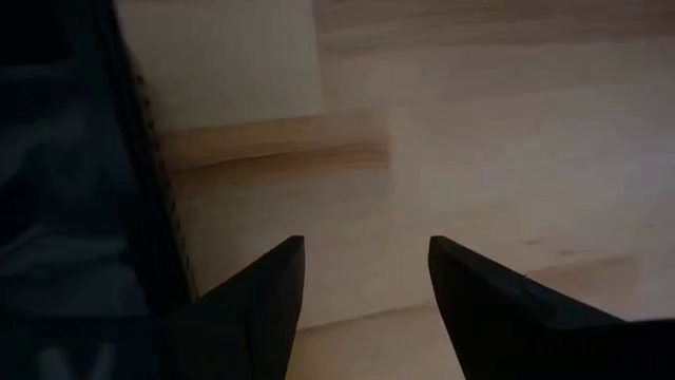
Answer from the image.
Please tell me the depth of the spot at pixel [479, 266] as seen from the camera. Answer in a sentence. Answer: The distance from the camera to the spot at pixel [479, 266] is 8.1 centimeters.
What distance separates the spot at pixel [59, 183] from the camera? Answer in a sentence. Answer: From where the picture was taken, the spot at pixel [59, 183] is about 12.6 centimeters away.
Where along the depth axis is the spot at pixel [461, 280], counting from the camera? Answer in a sentence. Answer: Along the camera's viewing axis, the spot at pixel [461, 280] is 8.2 centimeters out.
Calculate the distance from the spot at pixel [461, 280] to the spot at pixel [351, 362]. Answer in a sentence. Answer: The distance separating the spot at pixel [461, 280] and the spot at pixel [351, 362] is roughly 12.2 centimeters.
